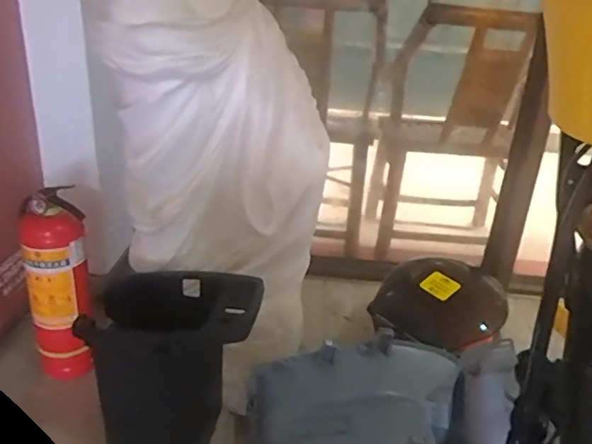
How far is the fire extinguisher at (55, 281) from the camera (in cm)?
116.9
